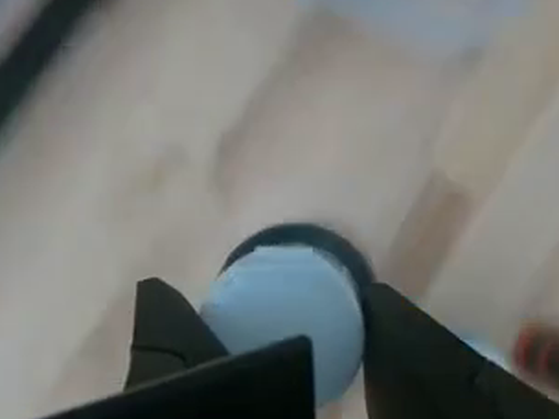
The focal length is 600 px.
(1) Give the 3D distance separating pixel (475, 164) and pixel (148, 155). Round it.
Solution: 7 inches
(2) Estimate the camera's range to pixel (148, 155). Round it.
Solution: 12 inches
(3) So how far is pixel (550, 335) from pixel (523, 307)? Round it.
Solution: 1 inch
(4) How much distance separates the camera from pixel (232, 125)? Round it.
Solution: 12 inches
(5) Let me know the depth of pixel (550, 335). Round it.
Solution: 11 inches
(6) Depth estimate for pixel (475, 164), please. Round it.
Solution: 12 inches
